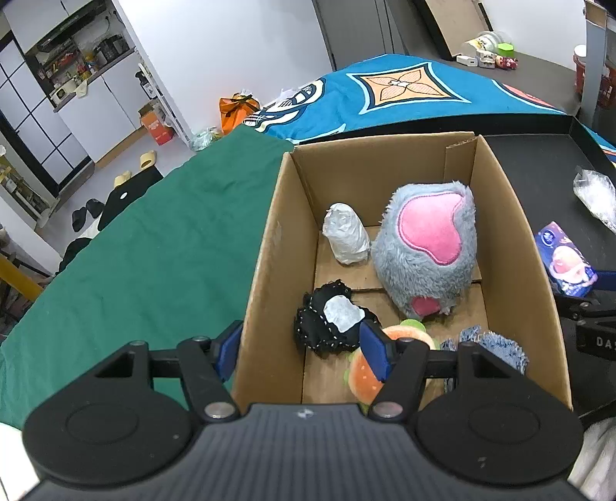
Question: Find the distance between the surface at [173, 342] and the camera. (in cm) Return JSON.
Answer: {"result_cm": 26}

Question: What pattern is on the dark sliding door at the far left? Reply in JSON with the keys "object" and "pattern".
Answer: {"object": "sliding door", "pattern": "grid of dark lines over pale panes"}

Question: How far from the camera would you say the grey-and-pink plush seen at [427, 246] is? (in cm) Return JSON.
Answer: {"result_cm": 16}

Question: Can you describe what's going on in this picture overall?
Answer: A dark gripper reaches toward an open container holding a few soft and crumpled items, on a table partly covered in green. Around it are a bright blue printed cloth and some small packaged items. A kitchen area with white cabinets and some shoes on the floor can be seen in the background.

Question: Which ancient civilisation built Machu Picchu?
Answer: The Inca built Machu Picchu in the 15th century.

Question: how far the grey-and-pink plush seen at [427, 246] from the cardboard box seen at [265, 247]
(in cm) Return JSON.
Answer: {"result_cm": 9}

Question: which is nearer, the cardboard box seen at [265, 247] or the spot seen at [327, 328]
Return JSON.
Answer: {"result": "cardboard box"}

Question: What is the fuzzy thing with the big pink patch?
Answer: It looks like a soft, furry plush toy.

